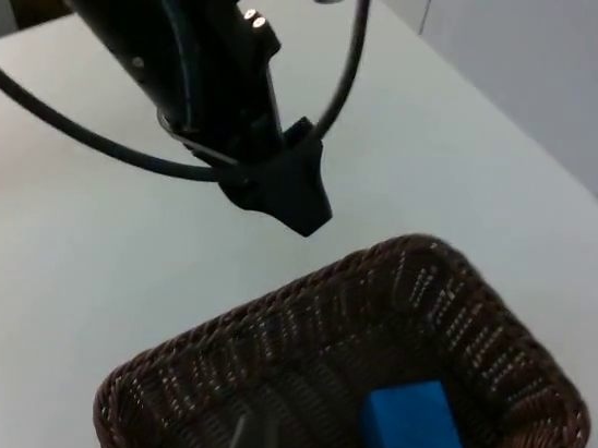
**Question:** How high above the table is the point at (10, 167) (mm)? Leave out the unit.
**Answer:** 0

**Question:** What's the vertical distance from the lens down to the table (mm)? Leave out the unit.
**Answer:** 477

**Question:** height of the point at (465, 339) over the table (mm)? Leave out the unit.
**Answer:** 34

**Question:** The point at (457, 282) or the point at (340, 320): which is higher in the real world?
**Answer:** point at (457, 282)

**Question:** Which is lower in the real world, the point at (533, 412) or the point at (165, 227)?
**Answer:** point at (165, 227)

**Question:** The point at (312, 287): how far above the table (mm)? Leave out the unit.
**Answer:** 70

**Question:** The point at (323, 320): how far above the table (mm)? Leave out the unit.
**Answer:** 35

